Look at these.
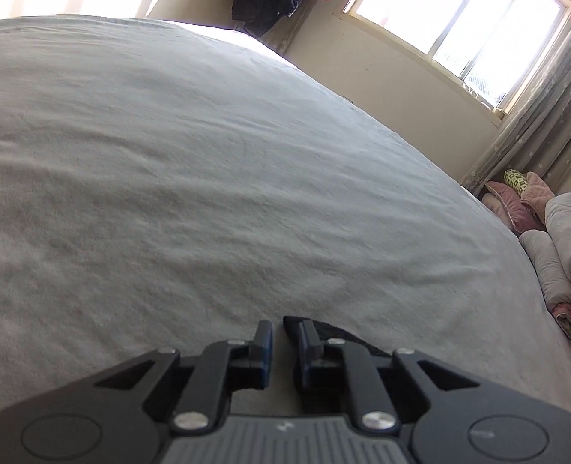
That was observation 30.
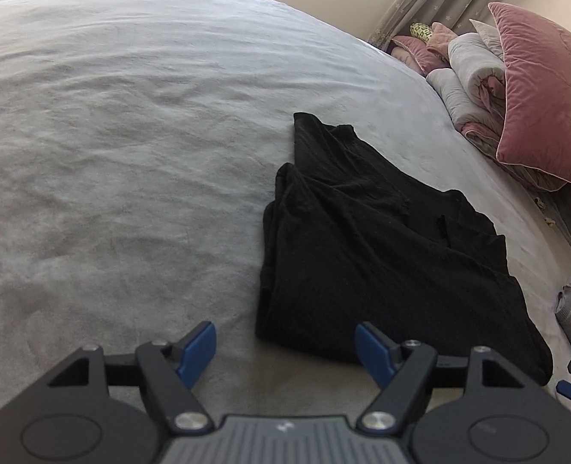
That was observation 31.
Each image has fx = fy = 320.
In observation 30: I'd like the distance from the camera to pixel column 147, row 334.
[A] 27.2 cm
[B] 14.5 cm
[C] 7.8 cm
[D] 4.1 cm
[B] 14.5 cm
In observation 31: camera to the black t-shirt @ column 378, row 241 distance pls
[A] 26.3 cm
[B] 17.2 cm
[A] 26.3 cm
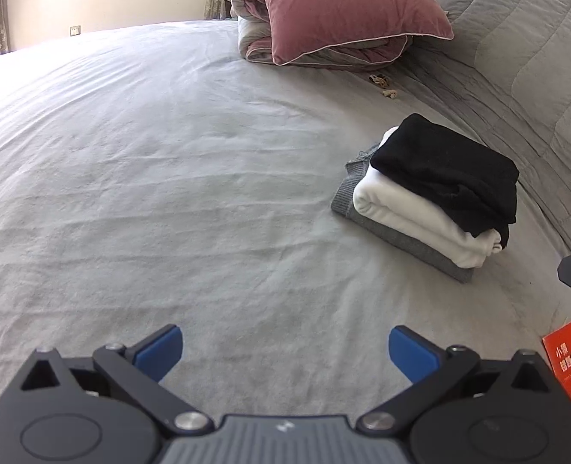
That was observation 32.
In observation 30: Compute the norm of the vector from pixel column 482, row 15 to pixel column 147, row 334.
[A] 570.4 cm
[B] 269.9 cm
[B] 269.9 cm
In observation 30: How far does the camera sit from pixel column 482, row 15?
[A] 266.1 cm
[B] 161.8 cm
[B] 161.8 cm
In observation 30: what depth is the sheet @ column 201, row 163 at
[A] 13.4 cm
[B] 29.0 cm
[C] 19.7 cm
[B] 29.0 cm
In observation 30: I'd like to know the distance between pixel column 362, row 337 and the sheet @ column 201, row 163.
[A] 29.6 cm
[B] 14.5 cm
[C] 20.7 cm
[C] 20.7 cm
